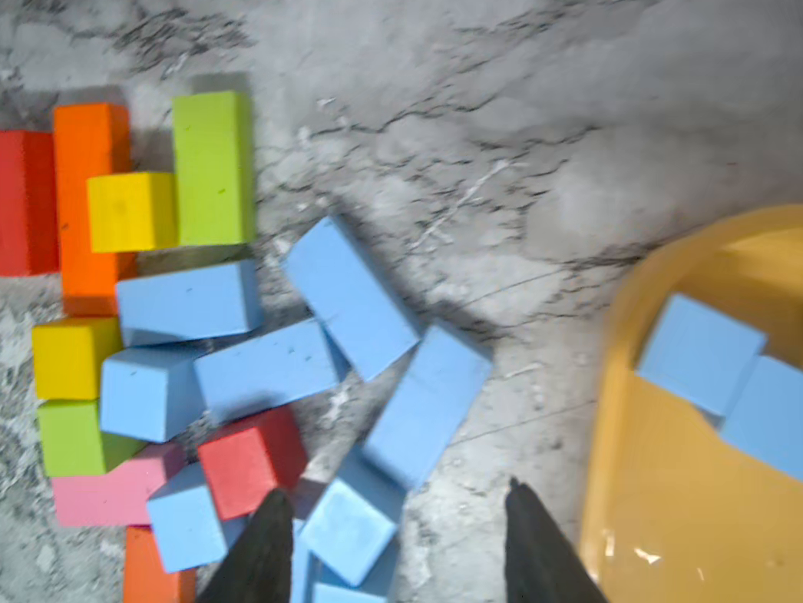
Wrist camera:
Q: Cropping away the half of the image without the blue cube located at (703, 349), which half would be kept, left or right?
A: Right
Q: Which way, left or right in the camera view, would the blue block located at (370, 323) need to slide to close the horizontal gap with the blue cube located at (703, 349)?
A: Right
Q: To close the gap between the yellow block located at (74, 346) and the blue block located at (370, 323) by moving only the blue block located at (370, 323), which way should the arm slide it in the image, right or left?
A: Left
